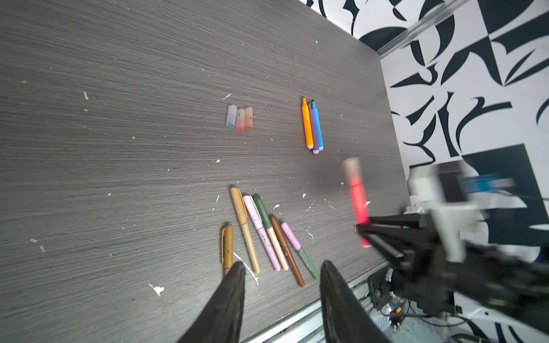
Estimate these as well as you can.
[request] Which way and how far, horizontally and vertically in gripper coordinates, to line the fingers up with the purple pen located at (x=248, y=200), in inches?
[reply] The gripper should go 2.0 inches left and 4.4 inches down.
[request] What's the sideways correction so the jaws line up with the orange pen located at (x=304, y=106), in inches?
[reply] I'd say 2.4 inches right.
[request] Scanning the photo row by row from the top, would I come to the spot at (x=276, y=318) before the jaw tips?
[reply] No.
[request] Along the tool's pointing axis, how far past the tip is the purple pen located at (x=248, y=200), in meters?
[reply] About 0.205 meters along the axis.
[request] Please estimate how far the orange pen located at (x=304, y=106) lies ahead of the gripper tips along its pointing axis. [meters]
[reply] Around 0.405 meters to go.
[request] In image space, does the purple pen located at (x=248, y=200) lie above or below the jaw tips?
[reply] In the camera image, the purple pen located at (x=248, y=200) is above the jaw tips.
